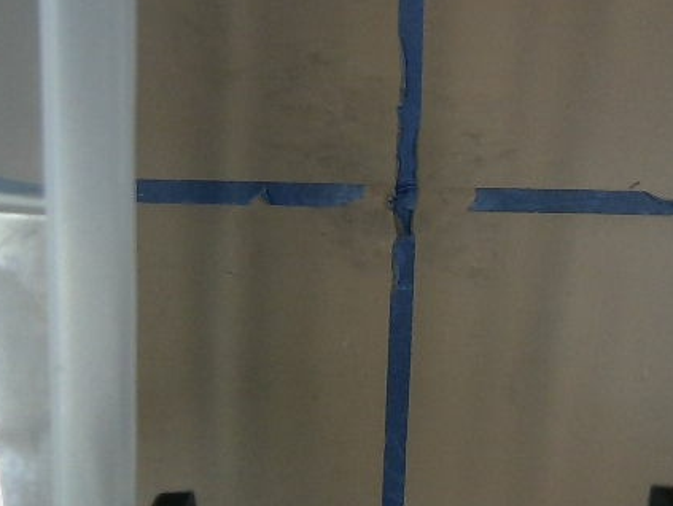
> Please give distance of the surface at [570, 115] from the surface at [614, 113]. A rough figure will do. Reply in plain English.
The Euclidean distance from the surface at [570, 115] to the surface at [614, 113] measures 2 centimeters.
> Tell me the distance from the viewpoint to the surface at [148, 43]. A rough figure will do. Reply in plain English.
The surface at [148, 43] sits 29 centimeters from the camera.
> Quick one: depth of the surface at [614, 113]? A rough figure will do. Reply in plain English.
The surface at [614, 113] has a depth from the camera of 29 centimeters.
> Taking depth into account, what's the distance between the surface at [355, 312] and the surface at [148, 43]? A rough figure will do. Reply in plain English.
The straight-line distance between the surface at [355, 312] and the surface at [148, 43] is 14 centimeters.
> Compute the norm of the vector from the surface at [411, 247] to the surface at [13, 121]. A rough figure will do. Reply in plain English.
A straight line from the surface at [411, 247] to the surface at [13, 121] would be 17 centimeters long.
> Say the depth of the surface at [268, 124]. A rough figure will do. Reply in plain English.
The surface at [268, 124] sits 30 centimeters from the camera.
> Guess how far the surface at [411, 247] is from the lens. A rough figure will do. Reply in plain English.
The image puts the surface at [411, 247] at a depth of 31 centimeters.
